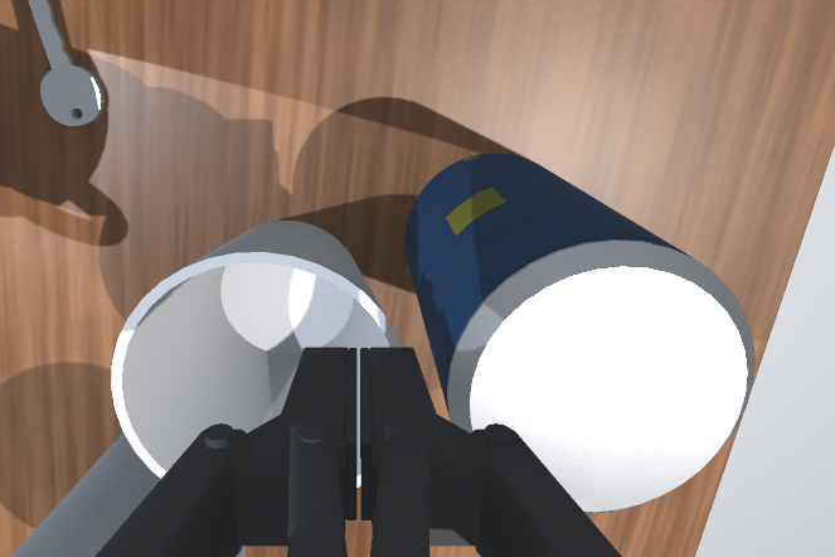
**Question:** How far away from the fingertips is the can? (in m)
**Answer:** 0.047

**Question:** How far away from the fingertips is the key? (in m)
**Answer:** 0.163

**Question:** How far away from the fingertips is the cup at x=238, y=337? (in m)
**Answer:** 0.125

